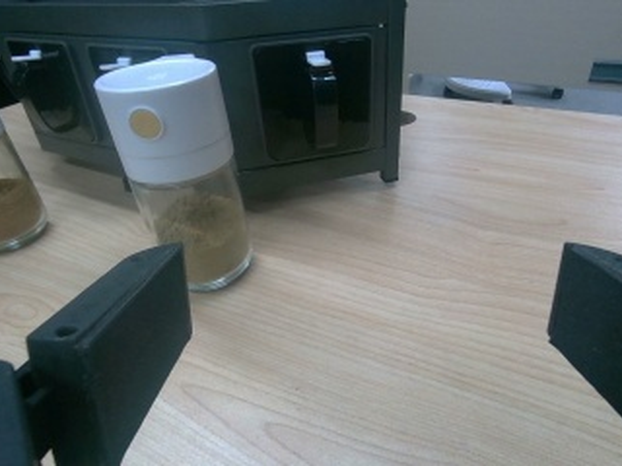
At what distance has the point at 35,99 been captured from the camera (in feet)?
1.049

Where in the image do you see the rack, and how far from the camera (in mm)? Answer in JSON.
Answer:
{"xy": [236, 28], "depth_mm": 233}

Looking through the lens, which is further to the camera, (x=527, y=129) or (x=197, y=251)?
(x=527, y=129)

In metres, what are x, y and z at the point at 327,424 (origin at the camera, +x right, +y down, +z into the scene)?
(0.007, 0.080, 0.176)

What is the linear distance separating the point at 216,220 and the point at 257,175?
0.074m

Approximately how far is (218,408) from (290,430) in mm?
35

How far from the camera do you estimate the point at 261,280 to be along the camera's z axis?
0.844ft

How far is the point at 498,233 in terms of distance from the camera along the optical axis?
26.5cm

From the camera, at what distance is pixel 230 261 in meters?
0.233

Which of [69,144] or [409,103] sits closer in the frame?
[69,144]

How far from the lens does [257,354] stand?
0.694ft

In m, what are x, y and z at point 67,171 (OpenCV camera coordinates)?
(-0.239, -0.060, 0.425)

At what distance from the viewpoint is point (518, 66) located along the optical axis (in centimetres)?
150.1

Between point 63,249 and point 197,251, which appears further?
point 63,249

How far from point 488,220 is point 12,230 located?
32.0 centimetres

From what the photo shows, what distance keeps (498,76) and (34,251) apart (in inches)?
64.92

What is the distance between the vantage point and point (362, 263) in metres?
0.258

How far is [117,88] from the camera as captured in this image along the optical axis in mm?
175
